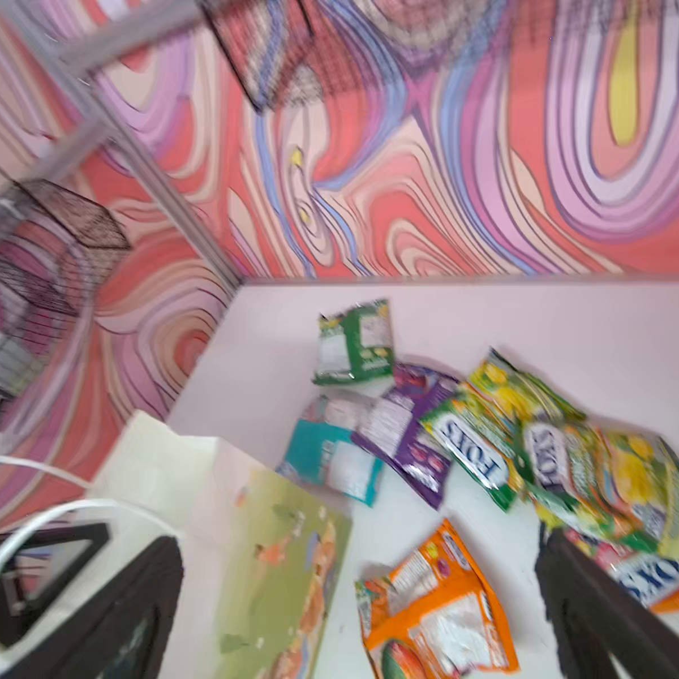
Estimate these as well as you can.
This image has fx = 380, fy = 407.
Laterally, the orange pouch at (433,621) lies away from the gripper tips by 7.4 cm right.
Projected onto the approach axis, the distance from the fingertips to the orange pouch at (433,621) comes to 15.6 cm.
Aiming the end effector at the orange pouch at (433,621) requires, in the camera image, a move down.
